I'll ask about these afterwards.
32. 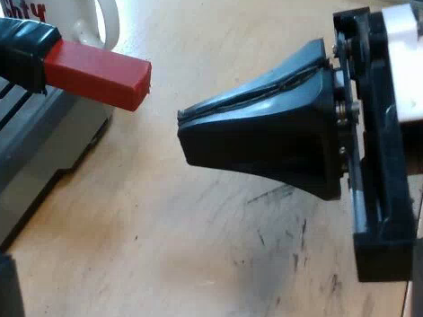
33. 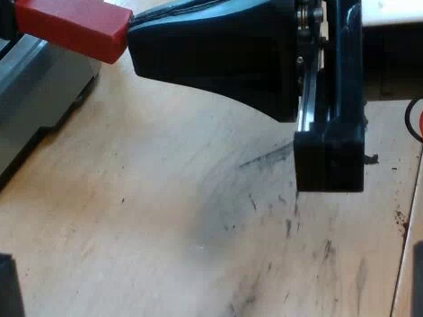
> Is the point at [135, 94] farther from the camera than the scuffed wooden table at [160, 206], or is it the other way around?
The point at [135, 94]
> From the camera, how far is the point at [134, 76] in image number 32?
24.6 cm
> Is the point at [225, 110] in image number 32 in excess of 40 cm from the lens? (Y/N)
N
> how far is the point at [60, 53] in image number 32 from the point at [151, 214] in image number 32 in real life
16.1 cm
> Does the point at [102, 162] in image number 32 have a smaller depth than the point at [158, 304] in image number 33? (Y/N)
N
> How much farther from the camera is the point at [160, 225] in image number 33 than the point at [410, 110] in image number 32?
15.1 cm
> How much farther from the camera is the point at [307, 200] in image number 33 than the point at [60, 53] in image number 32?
11.3 cm
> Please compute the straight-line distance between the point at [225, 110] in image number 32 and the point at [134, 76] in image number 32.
4.6 cm
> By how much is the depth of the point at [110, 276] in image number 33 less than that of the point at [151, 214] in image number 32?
6.4 cm
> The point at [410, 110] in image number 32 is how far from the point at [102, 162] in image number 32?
26.8 cm
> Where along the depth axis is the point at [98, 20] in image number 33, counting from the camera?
22.4 cm
